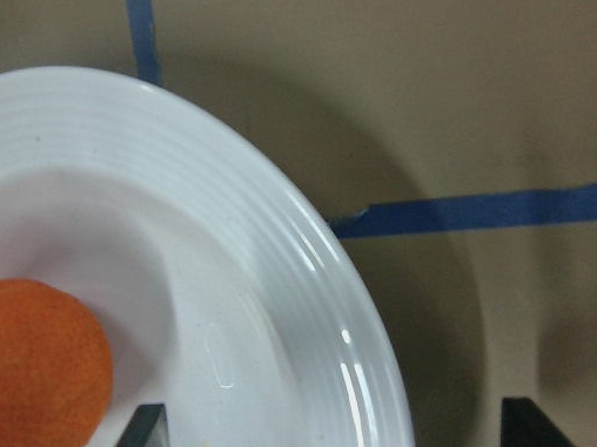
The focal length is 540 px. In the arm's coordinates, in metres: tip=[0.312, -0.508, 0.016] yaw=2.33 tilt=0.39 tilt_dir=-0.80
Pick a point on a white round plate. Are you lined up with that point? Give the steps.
White round plate: pixel (78, 180)
Spot straight below the gripper: (331, 416)
Gap right in the image ≈ -0.082 m
Gap up in the image ≈ 0.070 m
Image right, in the arm's axes = (cos(yaw), sin(yaw)) = (cos(2.33), sin(2.33)) = (-0.688, 0.725)
Image up, in the arm's axes = (-sin(yaw), cos(yaw)) = (-0.725, -0.688)
Move = gap right * image right + gap up * image up = -0.082 * (-0.688, 0.725) + 0.070 * (-0.725, -0.688) = (0.006, -0.108) m
Goal = tip + move = (0.312, -0.508) + (0.006, -0.108) = (0.318, -0.616) m
Distance to move = sqrt(0.006^2 + (-0.108)^2) = 0.108 m
Lined up (within 0.02 m)? 0.108 >= 0.02, so no
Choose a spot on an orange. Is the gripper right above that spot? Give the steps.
Orange: pixel (12, 365)
Spot straight below the gripper: (331, 416)
Gap right in the image ≈ -0.084 m
Gap up in the image ≈ 0.018 m
Image right, in the arm's axes = (cos(yaw), sin(yaw)) = (cos(2.33), sin(2.33)) = (-0.688, 0.725)
Image up, in the arm's axes = (-sin(yaw), cos(yaw)) = (-0.725, -0.688)
Move = gap right * image right + gap up * image up = -0.084 * (-0.688, 0.725) + 0.018 * (-0.725, -0.688) = (0.045, -0.073) m
Goal = tip + move = (0.312, -0.508) + (0.045, -0.073) = (0.357, -0.581) m
Distance to move = sqrt(0.045^2 + (-0.073)^2) = 0.086 m
Lined up (within 0.02 m)? 0.086 >= 0.02, so no
